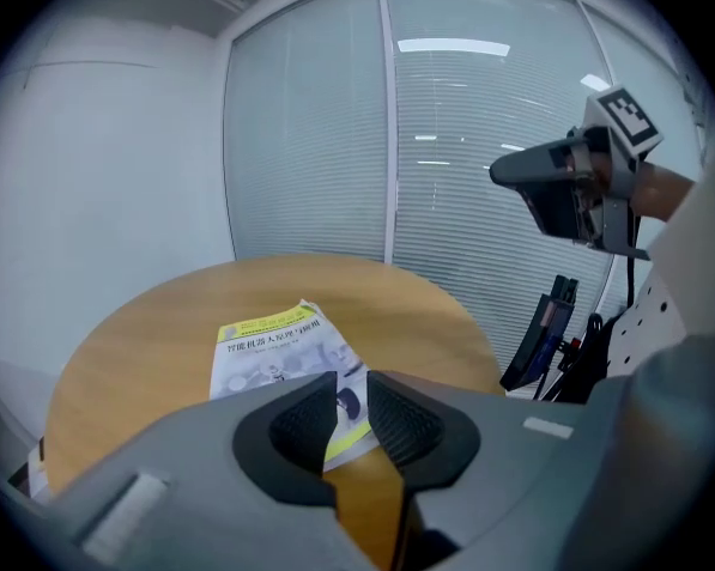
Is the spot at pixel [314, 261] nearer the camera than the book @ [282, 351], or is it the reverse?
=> The book @ [282, 351]
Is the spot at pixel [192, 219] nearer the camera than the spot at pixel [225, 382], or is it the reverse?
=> The spot at pixel [225, 382]
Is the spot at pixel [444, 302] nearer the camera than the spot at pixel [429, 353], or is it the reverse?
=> The spot at pixel [429, 353]
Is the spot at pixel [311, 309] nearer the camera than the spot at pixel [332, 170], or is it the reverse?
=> The spot at pixel [311, 309]
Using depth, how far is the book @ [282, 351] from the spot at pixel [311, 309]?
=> About 12.8 cm
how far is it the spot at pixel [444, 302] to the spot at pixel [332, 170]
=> About 73.4 cm
